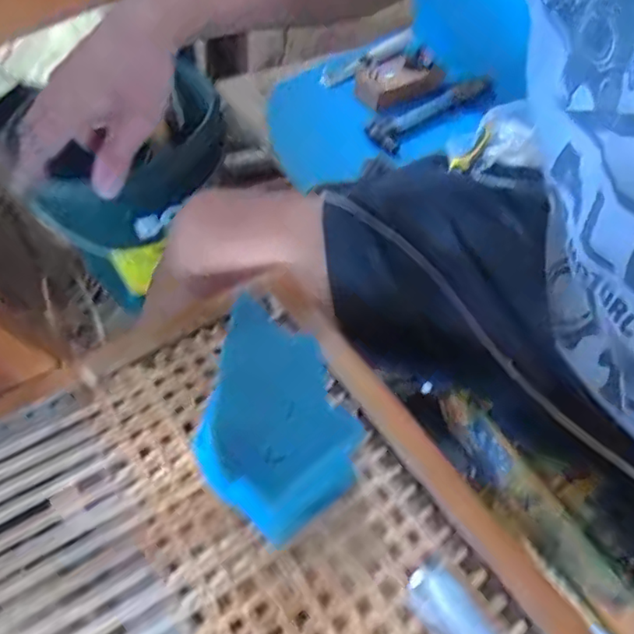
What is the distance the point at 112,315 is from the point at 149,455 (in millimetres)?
663

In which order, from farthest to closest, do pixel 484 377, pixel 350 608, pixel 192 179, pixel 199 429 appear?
pixel 192 179 → pixel 484 377 → pixel 199 429 → pixel 350 608

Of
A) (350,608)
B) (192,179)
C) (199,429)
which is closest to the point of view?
(350,608)

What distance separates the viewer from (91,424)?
400 millimetres

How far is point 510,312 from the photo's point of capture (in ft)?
1.60

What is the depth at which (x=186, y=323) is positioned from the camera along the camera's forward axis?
46.0 cm

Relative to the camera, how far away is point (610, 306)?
29.1 centimetres

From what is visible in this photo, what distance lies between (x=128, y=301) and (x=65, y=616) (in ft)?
2.43

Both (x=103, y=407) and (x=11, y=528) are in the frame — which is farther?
(x=103, y=407)

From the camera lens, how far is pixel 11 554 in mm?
345

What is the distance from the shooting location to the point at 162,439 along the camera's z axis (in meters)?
0.39

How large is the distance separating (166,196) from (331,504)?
58.9cm

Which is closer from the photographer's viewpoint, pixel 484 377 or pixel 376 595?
pixel 376 595

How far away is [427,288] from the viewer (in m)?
0.53

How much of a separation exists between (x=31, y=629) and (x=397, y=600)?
19.5cm

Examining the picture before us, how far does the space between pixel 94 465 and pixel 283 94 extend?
0.66 metres

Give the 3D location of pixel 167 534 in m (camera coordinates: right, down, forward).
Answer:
(-0.087, 0.127, 0.354)

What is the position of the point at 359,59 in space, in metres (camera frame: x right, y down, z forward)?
(0.064, -0.388, 0.914)

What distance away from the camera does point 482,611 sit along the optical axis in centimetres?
32.6

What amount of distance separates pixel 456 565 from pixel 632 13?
0.28m

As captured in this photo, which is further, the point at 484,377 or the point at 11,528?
the point at 484,377

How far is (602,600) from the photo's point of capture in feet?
1.38

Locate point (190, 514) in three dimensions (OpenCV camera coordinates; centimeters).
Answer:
(-7.5, 11.7, 36.1)
